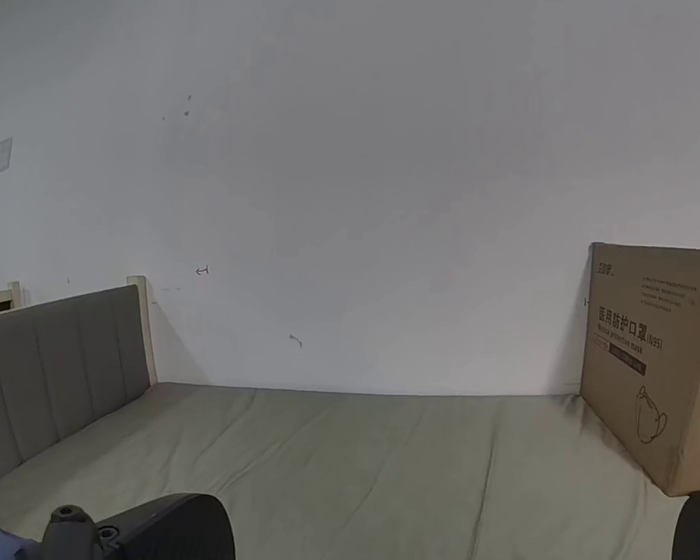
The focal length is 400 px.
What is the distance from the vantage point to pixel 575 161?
1.032 meters

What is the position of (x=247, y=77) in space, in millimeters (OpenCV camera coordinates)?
(-372, -671, 1219)

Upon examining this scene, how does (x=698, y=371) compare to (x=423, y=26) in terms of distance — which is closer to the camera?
(x=698, y=371)

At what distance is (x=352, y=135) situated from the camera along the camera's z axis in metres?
1.168

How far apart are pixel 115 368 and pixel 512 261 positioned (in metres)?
1.301

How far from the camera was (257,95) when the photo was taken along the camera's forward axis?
121.7cm

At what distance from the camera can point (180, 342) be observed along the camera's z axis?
135.1cm

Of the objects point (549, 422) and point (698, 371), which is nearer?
point (698, 371)

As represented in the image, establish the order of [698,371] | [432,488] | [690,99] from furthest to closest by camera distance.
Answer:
1. [690,99]
2. [432,488]
3. [698,371]

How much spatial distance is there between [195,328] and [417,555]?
3.528 feet

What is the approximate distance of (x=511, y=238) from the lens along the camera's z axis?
1099 mm

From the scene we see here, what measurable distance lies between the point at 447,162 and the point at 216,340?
945 mm

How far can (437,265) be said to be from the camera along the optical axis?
3.777ft

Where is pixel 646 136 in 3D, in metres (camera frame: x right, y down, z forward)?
(0.912, -0.495, 0.964)

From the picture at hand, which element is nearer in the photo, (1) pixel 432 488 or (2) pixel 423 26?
(1) pixel 432 488

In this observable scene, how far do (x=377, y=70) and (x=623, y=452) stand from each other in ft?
4.171

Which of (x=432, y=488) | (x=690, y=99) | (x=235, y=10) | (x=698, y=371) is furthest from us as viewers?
(x=235, y=10)

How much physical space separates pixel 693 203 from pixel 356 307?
1.178m

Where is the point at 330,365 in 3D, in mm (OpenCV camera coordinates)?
(-67, 270, 1246)

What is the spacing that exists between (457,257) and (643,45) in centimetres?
99.8

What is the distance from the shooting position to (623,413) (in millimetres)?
758

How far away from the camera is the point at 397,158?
1.146 m

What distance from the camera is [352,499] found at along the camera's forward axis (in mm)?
663
